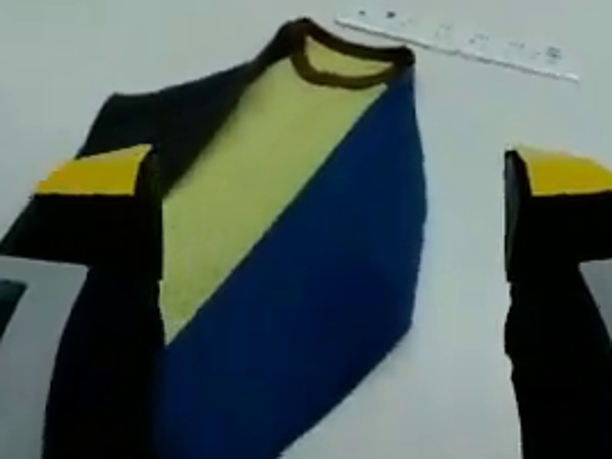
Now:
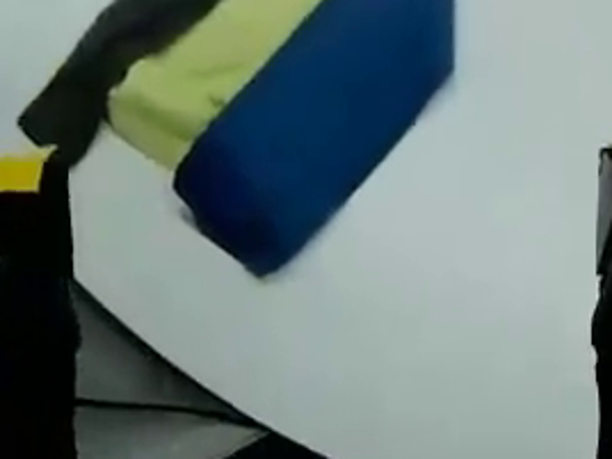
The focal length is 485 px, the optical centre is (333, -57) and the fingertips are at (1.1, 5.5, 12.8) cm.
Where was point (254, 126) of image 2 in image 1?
[195, 367]
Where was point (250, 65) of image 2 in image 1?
[195, 291]
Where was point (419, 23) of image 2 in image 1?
[380, 262]
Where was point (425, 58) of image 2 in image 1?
[384, 310]
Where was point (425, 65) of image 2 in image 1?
[383, 319]
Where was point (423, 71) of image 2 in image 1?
[380, 326]
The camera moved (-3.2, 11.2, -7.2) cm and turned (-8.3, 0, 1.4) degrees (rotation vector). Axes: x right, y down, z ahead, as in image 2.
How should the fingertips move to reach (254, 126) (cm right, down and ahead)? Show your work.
Same point in image 1: (195, 367)
Lens distortion: too large to triangulate
Depth by eye ≈ 28.3 cm
Right of the camera ≈ -4.9 cm
Down from the camera ≈ 11.4 cm
Offset = (right, down, depth) - fingertips = (-4.9, 11.4, 28.3) - (1.1, 5.5, 12.8) = (-6.0, 5.9, 15.5) cm
Would closing now pinch that exact spot? no
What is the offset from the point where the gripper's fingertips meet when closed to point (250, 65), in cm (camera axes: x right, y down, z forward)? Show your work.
Same point in image 1: (195, 291)
Lens distortion: too large to triangulate
Depth by eye ≈ 37.2 cm
Right of the camera ≈ -6.6 cm
Down from the camera ≈ 9.6 cm
Offset = (right, down, depth) - fingertips = (-6.6, 9.6, 37.2) - (1.1, 5.5, 12.8) = (-7.7, 4.1, 24.4) cm
Would closing now pinch that exact spot? no
